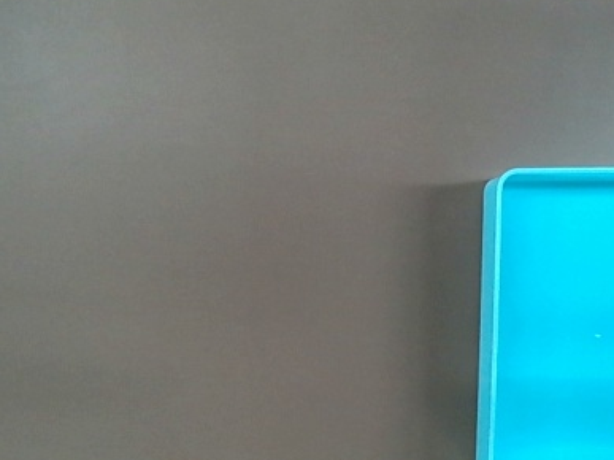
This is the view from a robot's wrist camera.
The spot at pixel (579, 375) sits 22.2 inches from the camera.
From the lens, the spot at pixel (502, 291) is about 22.2 inches away.
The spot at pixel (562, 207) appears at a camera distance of 21.7 inches.
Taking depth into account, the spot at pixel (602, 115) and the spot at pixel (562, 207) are 3.4 inches apart.
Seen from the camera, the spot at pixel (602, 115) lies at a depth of 21.1 inches.
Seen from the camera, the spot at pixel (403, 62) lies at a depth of 21.6 inches.
